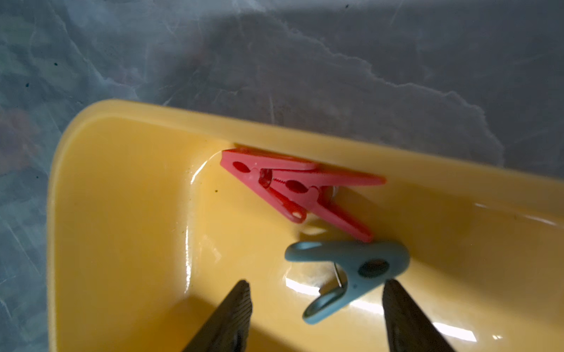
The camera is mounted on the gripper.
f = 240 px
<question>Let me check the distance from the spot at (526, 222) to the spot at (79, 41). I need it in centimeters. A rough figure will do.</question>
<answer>31</answer>
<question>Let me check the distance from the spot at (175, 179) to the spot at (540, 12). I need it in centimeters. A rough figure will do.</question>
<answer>19</answer>
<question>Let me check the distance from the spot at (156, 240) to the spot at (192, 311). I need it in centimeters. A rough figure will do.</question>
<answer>5</answer>
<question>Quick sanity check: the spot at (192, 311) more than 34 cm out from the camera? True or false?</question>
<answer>false</answer>
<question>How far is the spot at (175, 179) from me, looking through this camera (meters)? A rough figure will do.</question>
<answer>0.15</answer>
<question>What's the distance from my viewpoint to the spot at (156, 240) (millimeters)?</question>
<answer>155</answer>
